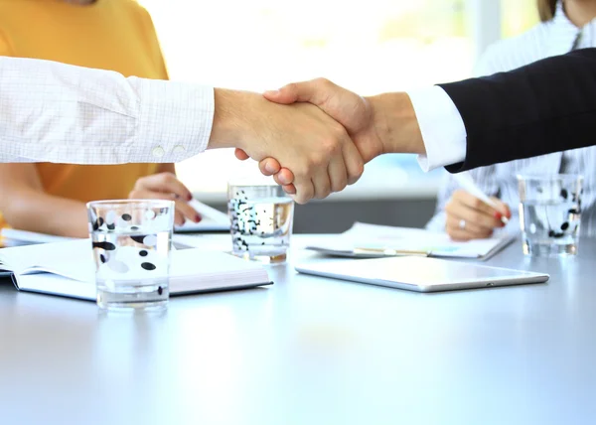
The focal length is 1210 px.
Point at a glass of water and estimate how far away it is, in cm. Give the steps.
Pixel: (131, 252)
Opposite edges: (130, 200), (133, 310)
Size in pixels = √((133 - 130)² + (310 - 200)²) = 110 px
True size ≈ 9.3 cm
Distance from the camera = focal length × true size / size in pixels = 1210 × 9.3 / 110 = 102.3 cm
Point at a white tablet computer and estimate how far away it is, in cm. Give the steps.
Pixel: (421, 273)
Opposite edges: (296, 267), (546, 279)
Size in pixels = √((546 - 296)² + (279 - 267)²) = 250 px
True size ≈ 23.5 cm
Distance from the camera = focal length × true size / size in pixels = 1210 × 23.5 / 250 = 113.7 cm
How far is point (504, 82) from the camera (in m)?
1.354
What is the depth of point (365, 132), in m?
1.405
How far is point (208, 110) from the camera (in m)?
1.282
